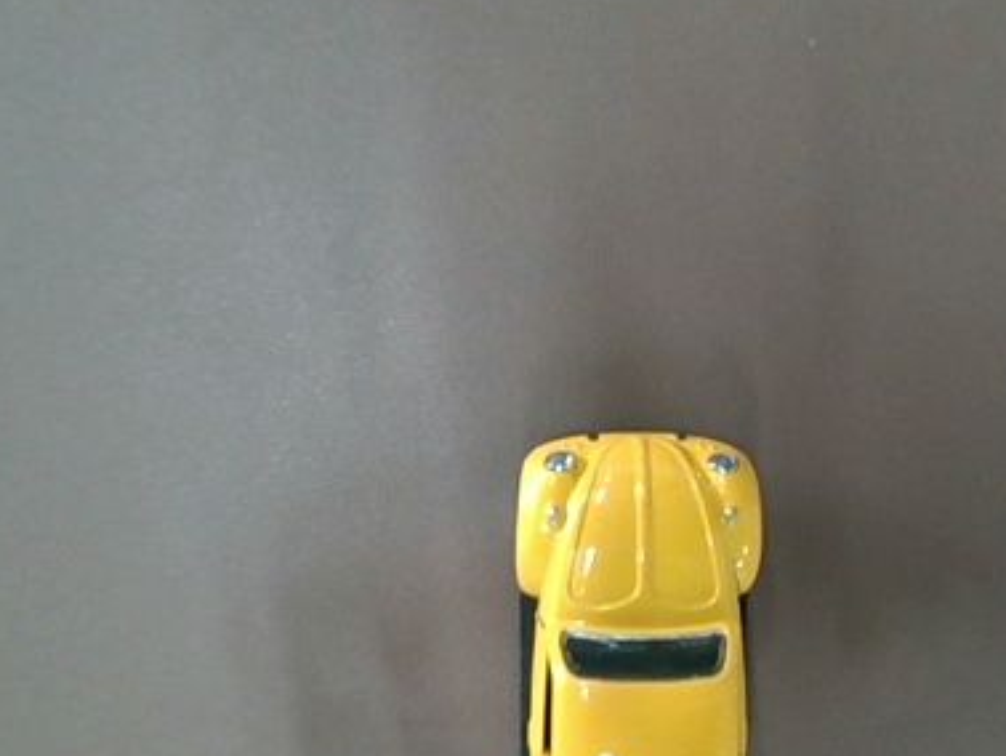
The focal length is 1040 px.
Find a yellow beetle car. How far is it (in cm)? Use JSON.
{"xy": [637, 520], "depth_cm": 19.0}
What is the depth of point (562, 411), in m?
0.211
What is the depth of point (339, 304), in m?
0.206
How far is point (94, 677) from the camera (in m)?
0.209
